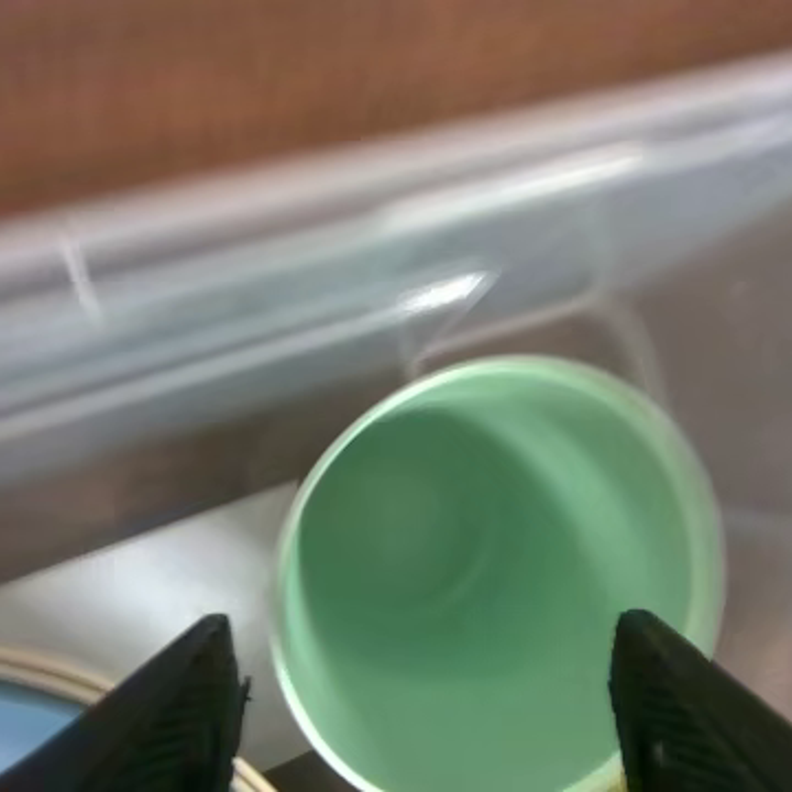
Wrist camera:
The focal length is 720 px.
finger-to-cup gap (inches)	4
